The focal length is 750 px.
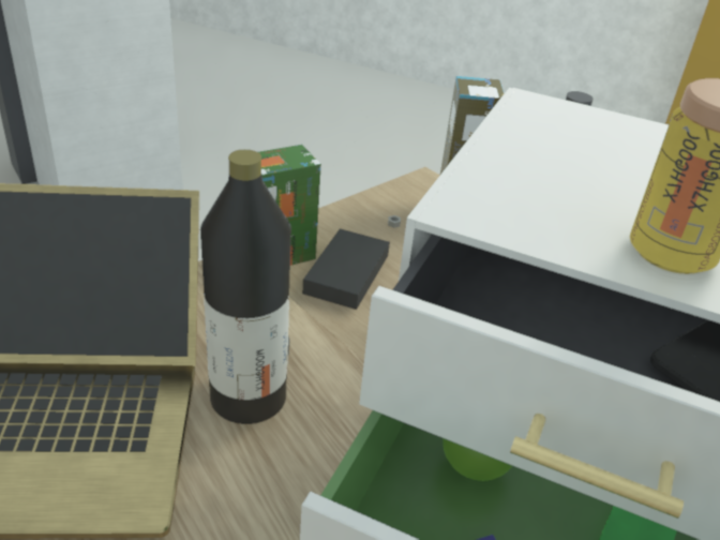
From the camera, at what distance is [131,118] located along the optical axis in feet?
7.386

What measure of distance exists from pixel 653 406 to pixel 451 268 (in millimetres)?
256

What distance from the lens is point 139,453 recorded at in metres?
0.771

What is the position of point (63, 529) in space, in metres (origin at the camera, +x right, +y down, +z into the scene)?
(-0.277, 0.243, 0.694)

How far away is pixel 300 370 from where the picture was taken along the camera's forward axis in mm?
904

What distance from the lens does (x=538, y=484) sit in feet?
2.107

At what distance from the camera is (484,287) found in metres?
0.672

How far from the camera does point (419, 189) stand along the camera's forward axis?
127.5cm

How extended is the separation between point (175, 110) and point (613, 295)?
1899 mm

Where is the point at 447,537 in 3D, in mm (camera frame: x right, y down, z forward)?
(69, 212, 594)

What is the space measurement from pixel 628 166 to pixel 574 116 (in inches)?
3.89

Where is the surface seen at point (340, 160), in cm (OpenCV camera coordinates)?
(-7.7, -42.8, 290.7)

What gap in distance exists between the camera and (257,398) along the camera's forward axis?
0.808 metres

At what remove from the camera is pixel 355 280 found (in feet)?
3.320

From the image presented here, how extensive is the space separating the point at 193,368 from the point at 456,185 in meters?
0.434

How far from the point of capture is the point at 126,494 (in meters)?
0.730
